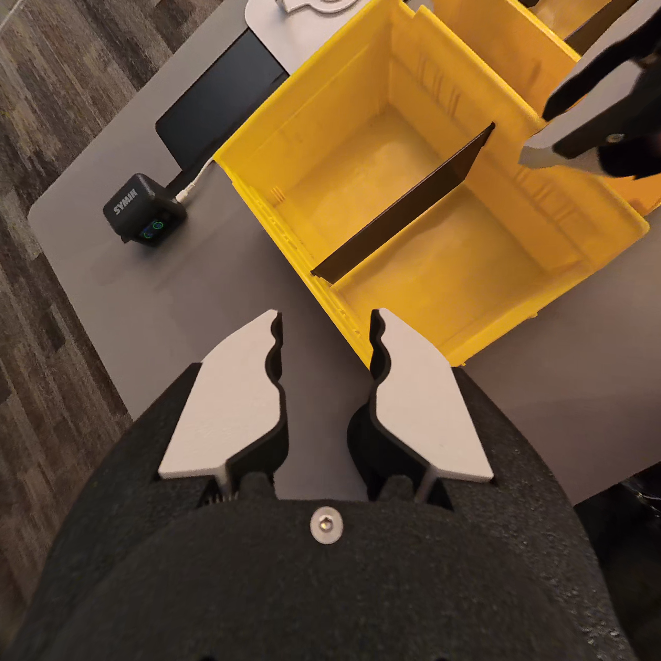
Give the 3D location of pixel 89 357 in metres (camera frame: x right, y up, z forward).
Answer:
(-1.195, -0.134, 1.374)

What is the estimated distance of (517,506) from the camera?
5.6 centimetres

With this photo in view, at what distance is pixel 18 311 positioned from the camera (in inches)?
59.20

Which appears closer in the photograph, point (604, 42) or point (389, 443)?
point (389, 443)

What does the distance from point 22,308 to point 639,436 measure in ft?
7.617

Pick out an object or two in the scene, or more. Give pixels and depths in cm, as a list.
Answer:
- black divider (404, 211): 27.2 cm
- grey table (179, 304): 38.9 cm

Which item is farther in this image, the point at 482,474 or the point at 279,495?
the point at 279,495

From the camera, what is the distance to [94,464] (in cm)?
134.2

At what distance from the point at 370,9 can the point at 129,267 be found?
16.35 inches

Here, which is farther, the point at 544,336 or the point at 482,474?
the point at 544,336

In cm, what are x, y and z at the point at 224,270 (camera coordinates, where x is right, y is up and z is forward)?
(-14.3, 8.2, 37.4)

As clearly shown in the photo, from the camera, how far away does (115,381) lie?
1.343 ft

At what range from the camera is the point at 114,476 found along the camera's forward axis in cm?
6.0

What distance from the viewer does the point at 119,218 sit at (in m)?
0.343

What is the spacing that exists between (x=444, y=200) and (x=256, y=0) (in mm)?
379

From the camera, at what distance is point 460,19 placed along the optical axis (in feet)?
0.851

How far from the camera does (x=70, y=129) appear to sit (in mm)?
1451

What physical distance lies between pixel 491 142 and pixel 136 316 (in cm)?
47.7
